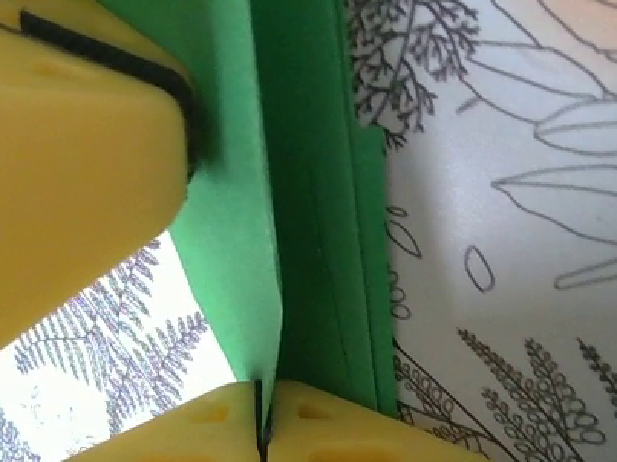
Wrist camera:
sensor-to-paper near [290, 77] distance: 7.6 centimetres
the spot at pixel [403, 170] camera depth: 7.6 centimetres
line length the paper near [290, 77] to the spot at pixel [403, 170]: 1.9 centimetres
